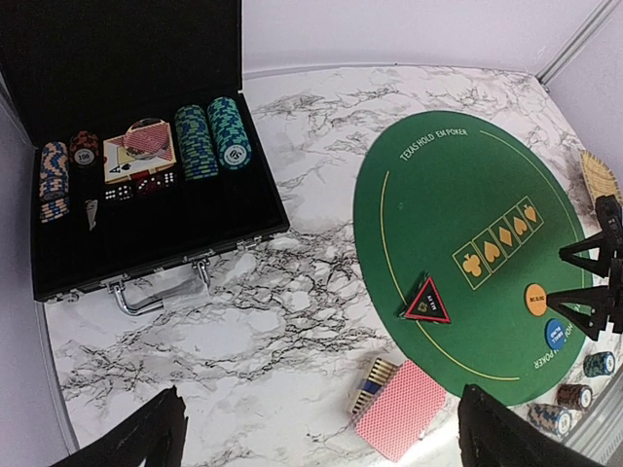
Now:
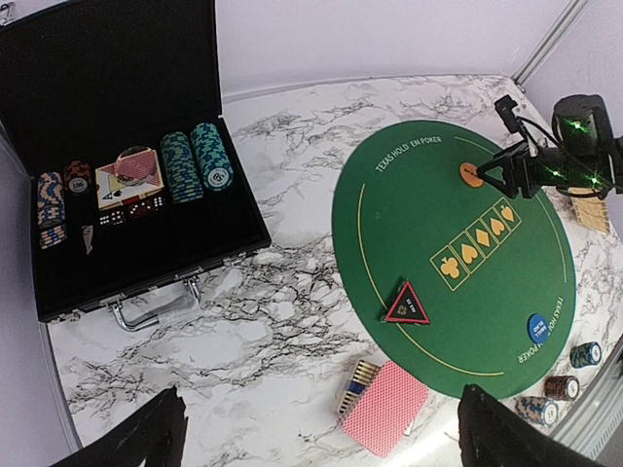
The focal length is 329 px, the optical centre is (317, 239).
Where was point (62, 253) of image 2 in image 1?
[63, 228]
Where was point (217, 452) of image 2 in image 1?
[219, 449]
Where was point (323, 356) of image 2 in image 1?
[338, 352]
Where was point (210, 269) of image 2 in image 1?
[222, 252]
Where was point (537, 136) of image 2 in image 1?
[560, 137]
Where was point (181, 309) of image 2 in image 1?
[188, 294]
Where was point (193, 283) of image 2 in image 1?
[202, 266]
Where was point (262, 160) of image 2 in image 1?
[282, 140]
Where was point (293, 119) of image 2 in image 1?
[316, 100]
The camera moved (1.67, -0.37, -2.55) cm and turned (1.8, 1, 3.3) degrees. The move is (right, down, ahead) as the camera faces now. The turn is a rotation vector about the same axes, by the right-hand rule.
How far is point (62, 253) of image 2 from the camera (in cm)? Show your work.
Match in image 1: (63, 228)
Lens distortion: too large to triangulate
Depth ≈ 32.1 cm
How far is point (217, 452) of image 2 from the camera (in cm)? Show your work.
Match in image 1: (219, 449)
Lens distortion: too large to triangulate
Depth ≈ 29.3 cm
